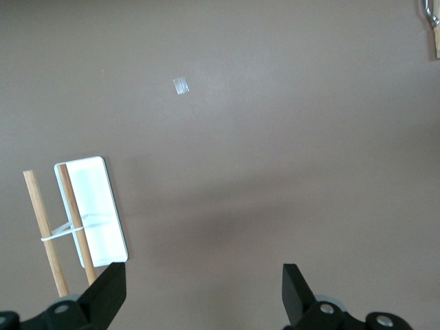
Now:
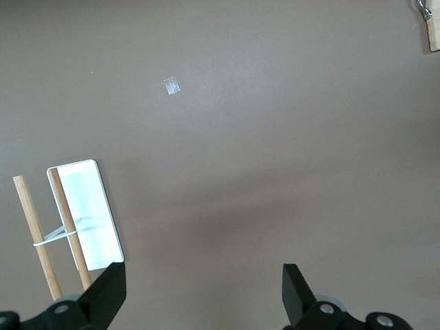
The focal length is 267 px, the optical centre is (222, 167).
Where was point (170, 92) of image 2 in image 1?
[179, 92]
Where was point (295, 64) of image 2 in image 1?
[304, 68]
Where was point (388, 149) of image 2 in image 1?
[392, 154]
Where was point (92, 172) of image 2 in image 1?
[99, 169]
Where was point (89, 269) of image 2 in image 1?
[95, 265]
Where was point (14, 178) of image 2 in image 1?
[24, 172]
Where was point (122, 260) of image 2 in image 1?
[125, 258]
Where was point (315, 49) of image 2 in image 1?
[324, 53]
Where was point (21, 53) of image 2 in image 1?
[33, 50]
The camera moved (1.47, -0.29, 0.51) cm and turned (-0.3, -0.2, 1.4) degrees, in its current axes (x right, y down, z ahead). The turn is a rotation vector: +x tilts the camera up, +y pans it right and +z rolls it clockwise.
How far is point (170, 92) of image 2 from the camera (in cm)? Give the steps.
In image 1: (179, 92)
Lens distortion: small
Corrected for the turn = (179, 92) rotated by (0.3, 0.2, -1.4) degrees = (178, 92)
Shift in x = 178 − 170 = 8 px, too small to triangulate
Depth by eye ≈ 52.1 cm
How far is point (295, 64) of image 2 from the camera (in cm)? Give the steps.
In image 1: (304, 68)
Lens distortion: small
Corrected for the turn = (304, 68) rotated by (0.3, 0.2, -1.4) degrees = (303, 64)
Shift in x = 303 − 295 = 8 px, too small to triangulate
Depth by eye ≈ 51.2 cm
